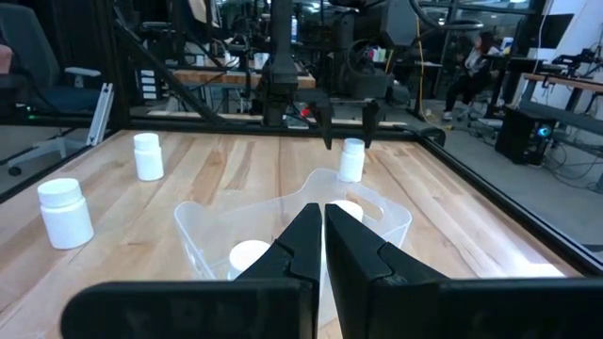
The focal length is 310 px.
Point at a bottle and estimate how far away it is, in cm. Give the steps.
Pixel: (147, 150)
Opposite edges: (145, 133), (151, 180)
Span in pixels = √((151 − 145)² + (180 − 133)²) = 47 px
Physical span ≈ 7.8 cm
Depth = focal length × physical span ÷ span in pixels = 310 × 7.8 ÷ 47 = 51.4 cm
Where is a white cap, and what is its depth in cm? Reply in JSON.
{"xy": [59, 191], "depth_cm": 31.9}
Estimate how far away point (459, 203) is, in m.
0.497
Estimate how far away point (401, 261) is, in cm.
6.6
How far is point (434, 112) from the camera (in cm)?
458.3
